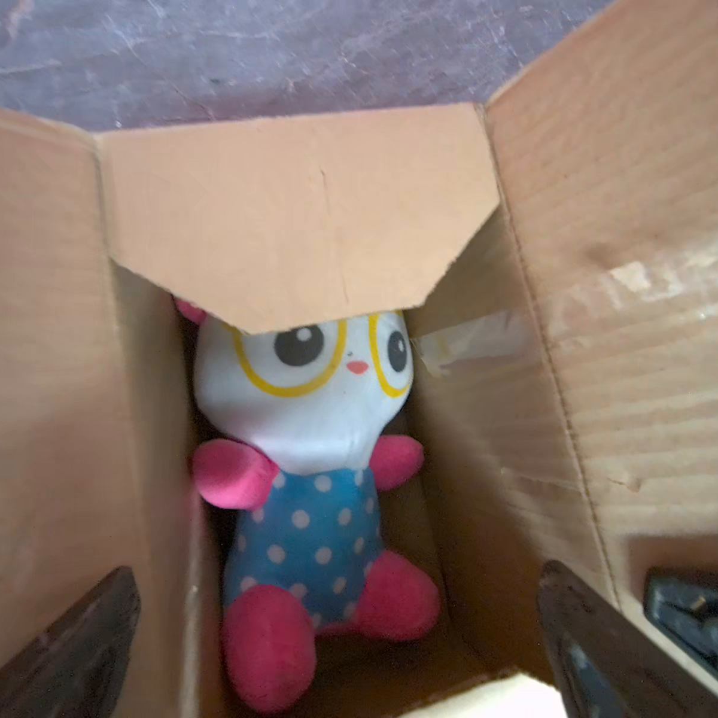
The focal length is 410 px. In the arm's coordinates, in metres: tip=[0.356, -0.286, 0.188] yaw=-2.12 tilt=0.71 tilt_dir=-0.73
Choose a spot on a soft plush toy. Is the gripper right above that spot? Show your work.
Soft plush toy: at (304, 392)
Spot straight below the gripper: (303, 528)
Error right in the image ≈ -0.002 m
Error up in the image ≈ 0.055 m
Image right, in the arm's axes = (cos(yaw), sin(yaw)) = (cos(-2.12), sin(-2.12)) = (-0.522, -0.853)
Image up, in the arm's axes = (-sin(yaw), cos(yaw)) = (0.853, -0.522)
Move = error right × image right + error up × image up = -0.002 × (-0.522, -0.853) + 0.055 × (0.853, -0.522) = (0.048, -0.027) m
Target = tip + move = (0.356, -0.286) + (0.048, -0.027) = (0.404, -0.313) m
Length of the move = √(0.048² + (-0.027)²) = 0.055 m
Lined up (within 0.02 m)? 0.055 ≥ 0.02, so no
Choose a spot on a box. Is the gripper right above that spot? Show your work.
Box: at (663, 407)
Spot straight below the gripper: (303, 528)
Error right in the image ≈ 0.089 m
Error up in the image ≈ 0.039 m
Image right, in the arm's axes = (cos(yaw), sin(yaw)) = (cos(-2.12), sin(-2.12)) = (-0.522, -0.853)
Image up, in the arm's axes = (-sin(yaw), cos(yaw)) = (0.853, -0.522)
Move = error right × image right + error up × image up = 0.089 × (-0.522, -0.853) + 0.039 × (0.853, -0.522) = (-0.013, -0.096) m
Target = tip + move = (0.356, -0.286) + (-0.013, -0.096) = (0.343, -0.382) m
Length of the move = √((-0.013)² + (-0.096)²) = 0.097 m
Lined up (within 0.02 m)? 0.097 ≥ 0.02, so no
